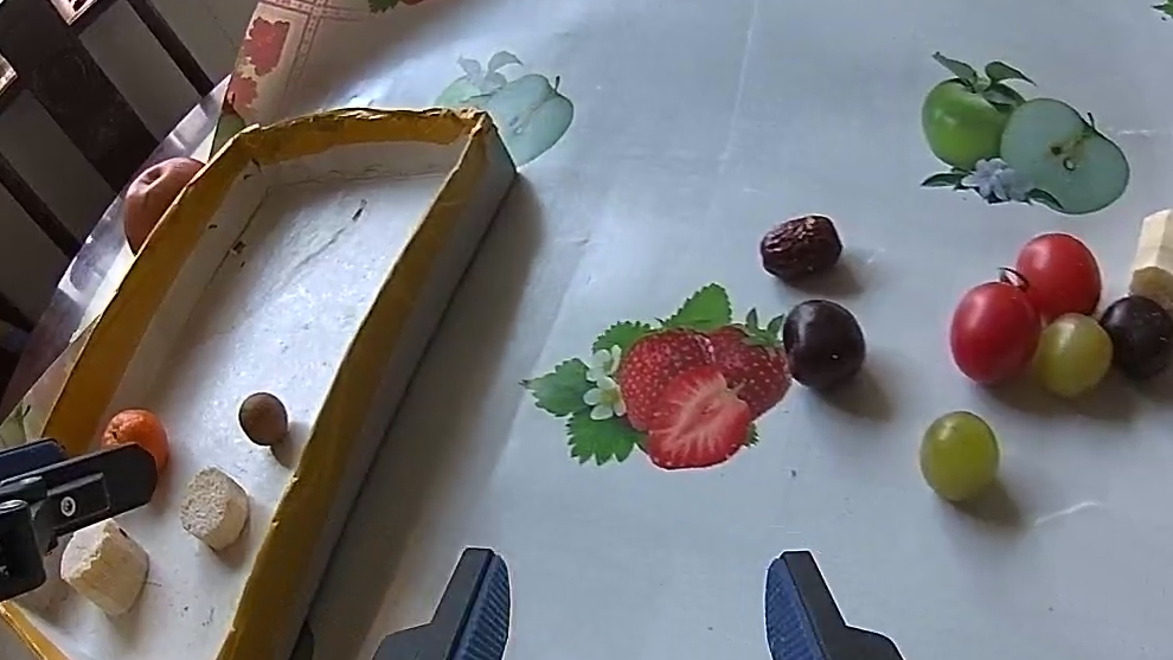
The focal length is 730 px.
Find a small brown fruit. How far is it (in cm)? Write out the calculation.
Position in the image: (800, 247)
Edge pixels: (762, 260), (837, 235)
Apparent size = √((837 − 762)² + (260 − 235)²) = 79 px
Real size ≈ 2.9 cm
Depth = focal length × real size ÷ apparent size = 730 × 2.9 ÷ 79 = 26.8 cm
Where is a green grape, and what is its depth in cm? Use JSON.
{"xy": [957, 444], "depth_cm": 18.8}
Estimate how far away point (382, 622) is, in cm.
22.9
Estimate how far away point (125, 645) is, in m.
0.248
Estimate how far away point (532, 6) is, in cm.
37.7
